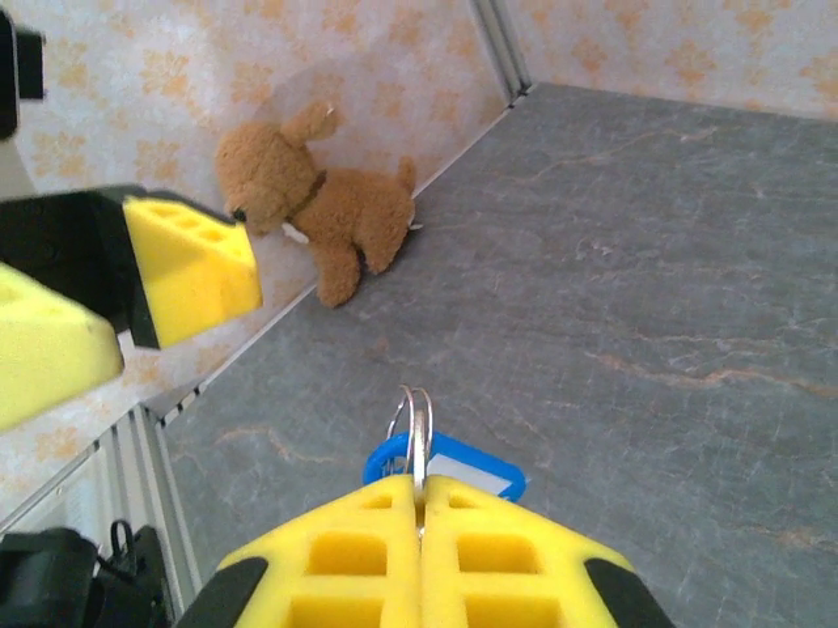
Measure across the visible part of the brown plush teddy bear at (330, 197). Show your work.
Physical span ≈ 21.2 cm
Edges: (252, 122), (393, 257)
Span in the image = √((393 - 252)² + (257 - 122)²) = 195 px
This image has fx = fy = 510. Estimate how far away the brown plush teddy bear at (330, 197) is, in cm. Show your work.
Distance from the camera = focal length × physical span / span in the image = 510 × 21.2 / 195 = 55.4 cm
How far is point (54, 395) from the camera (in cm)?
11.9
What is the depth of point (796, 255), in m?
0.398
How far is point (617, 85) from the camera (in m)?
0.646
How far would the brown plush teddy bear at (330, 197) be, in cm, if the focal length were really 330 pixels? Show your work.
Distance from the camera = focal length × physical span / span in the image = 330 × 21.2 / 195 = 35.9 cm
